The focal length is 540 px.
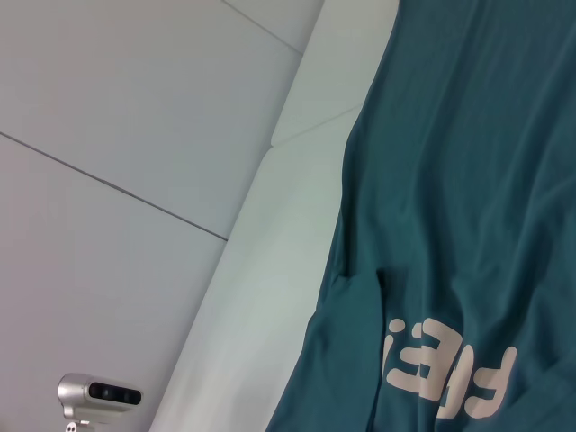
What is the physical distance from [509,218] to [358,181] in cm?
23.7

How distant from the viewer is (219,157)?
986 mm

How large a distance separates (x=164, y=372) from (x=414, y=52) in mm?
653

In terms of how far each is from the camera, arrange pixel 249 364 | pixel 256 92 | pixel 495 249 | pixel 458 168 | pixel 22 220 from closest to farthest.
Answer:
pixel 495 249, pixel 458 168, pixel 249 364, pixel 22 220, pixel 256 92

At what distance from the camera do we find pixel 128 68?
0.920 meters

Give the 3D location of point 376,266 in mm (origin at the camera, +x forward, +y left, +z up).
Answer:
(509, -78, -45)

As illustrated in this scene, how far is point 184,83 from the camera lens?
3.154ft

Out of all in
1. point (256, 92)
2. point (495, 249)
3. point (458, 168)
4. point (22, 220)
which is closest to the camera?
point (495, 249)

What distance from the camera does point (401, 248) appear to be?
49.0 centimetres

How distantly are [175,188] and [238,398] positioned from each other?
1.394 ft

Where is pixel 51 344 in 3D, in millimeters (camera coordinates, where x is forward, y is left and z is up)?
(861, 377, -197)

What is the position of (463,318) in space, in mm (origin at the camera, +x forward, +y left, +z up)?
(388, -120, -71)

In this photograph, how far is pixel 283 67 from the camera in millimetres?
1046

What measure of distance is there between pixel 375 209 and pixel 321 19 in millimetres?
610

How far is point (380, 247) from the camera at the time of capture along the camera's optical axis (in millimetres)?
519

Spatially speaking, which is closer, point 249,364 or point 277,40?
point 249,364

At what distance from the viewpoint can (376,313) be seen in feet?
1.531

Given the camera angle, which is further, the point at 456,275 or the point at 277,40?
the point at 277,40

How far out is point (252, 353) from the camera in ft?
2.208

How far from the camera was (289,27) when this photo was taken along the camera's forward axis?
41.46 inches

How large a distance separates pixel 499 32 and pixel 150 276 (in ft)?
2.176

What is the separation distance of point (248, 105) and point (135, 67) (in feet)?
0.684
